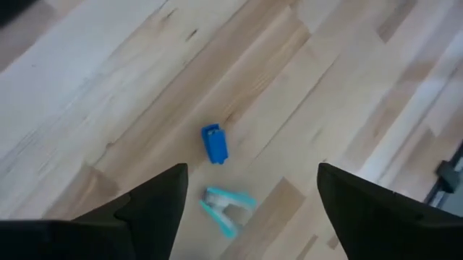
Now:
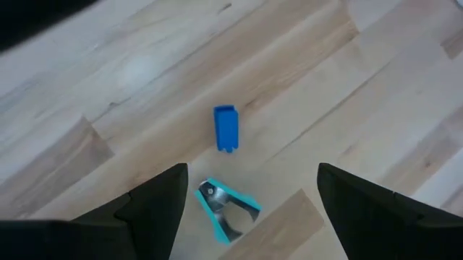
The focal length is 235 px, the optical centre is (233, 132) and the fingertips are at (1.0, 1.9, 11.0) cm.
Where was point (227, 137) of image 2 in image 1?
[217, 152]
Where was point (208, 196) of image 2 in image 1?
[211, 202]
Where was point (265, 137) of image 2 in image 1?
[247, 142]
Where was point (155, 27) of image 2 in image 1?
[132, 64]
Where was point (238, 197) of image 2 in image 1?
[234, 197]
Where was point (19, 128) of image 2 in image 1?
[26, 187]
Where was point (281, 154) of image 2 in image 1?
[263, 153]
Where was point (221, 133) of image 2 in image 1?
[212, 150]
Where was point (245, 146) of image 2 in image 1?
[233, 154]
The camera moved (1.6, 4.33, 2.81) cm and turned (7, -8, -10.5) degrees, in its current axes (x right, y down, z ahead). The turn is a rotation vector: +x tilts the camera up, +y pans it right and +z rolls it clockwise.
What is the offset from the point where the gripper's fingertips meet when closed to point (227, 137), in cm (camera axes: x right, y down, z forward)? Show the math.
In image 1: (217, 152)
Lens distortion: small
Corrected for the turn = (217, 152) rotated by (-7, 8, 10.5) degrees = (244, 181)
Parallax in y = 181 - 137 = 44 px
Pixels from centre = 181 - 132 = 49 px
Depth = (focal length × move down - pixels from centre × move ahead) / parallax = (235 × 4.33 - 49 × 2.81) / 44 = (1017.55 - 137.69) / 44 = 879.86 / 44 = 20.0 cm
Right of the camera = (x - centre x) × depth / focal length = (227 - 233) × 20.0 / 235 = -0.5 cm
Down from the camera = (y - centre y) × depth / focal length = (137 - 132) × 20.0 / 235 = 0.4 cm
Offset = (right, down, depth) - fingertips = (-0.5, 0.4, 20.0) - (1.0, 1.9, 11.0) = (-1.5, -1.5, 9.0) cm
Would closing now pinch that exact spot? no
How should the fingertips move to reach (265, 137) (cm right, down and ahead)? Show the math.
In image 1: (247, 142)
Lens distortion: small
Corrected for the turn = (247, 142) rotated by (-7, 8, 10.5) degrees = (276, 177)
Parallax in y = 177 - 137 = 40 px
Pixels from centre = 177 - 132 = 45 px
Depth = (focal length × move down - pixels from centre × move ahead) / parallax = (235 × 4.33 - 45 × 2.81) / 40 = (1017.55 - 126.45) / 40 = 891.1 / 40 = 22.3 cm
Right of the camera = (x - centre x) × depth / focal length = (265 - 233) × 22.3 / 235 = 3.0 cm
Down from the camera = (y - centre y) × depth / focal length = (137 - 132) × 22.3 / 235 = 0.5 cm
Offset = (right, down, depth) - fingertips = (3.0, 0.5, 22.3) - (1.0, 1.9, 11.0) = (2.0, -1.4, 11.3) cm
Would closing now pinch that exact spot? no
